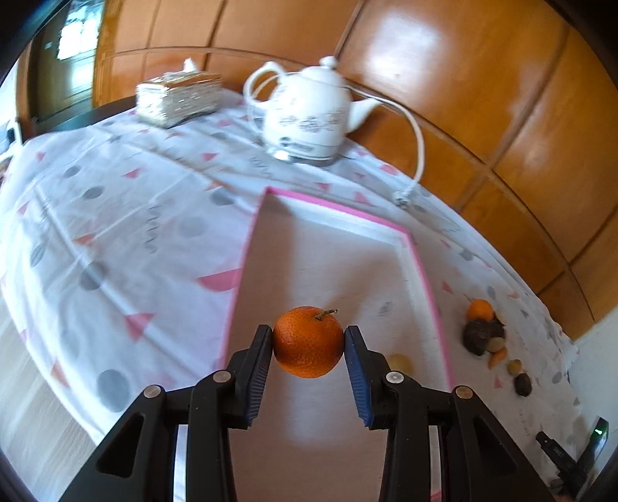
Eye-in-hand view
more distant: the point at (212, 349) or the point at (309, 309): the point at (212, 349)
farther from camera (the point at (160, 320) vs the point at (301, 79)): the point at (301, 79)
the point at (369, 230) range from camera: 28.6 cm
distance camera to the point at (232, 243): 22.2 cm
